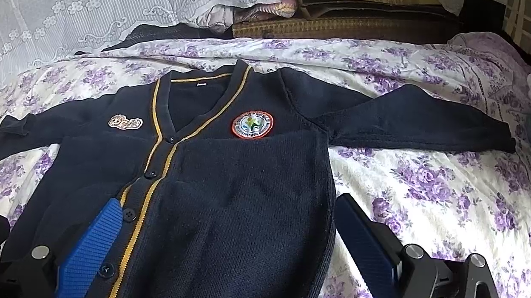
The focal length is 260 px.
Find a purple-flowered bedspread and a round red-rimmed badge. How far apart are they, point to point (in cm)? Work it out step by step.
Purple-flowered bedspread: pixel (441, 182), depth ≈ 19.6 cm
Round red-rimmed badge: pixel (252, 125), depth ≈ 31.3 cm
Gap across the image ≈ 19.7 cm
Depth gap = 31.3 - 19.6 = 11.7 cm
Straight-line distance = √(gap across the image² + depth gap²) = √(19.7² + 11.7²) = 22.9 cm
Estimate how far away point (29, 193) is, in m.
0.248
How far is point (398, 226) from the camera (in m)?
0.174
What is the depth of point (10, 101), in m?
0.513
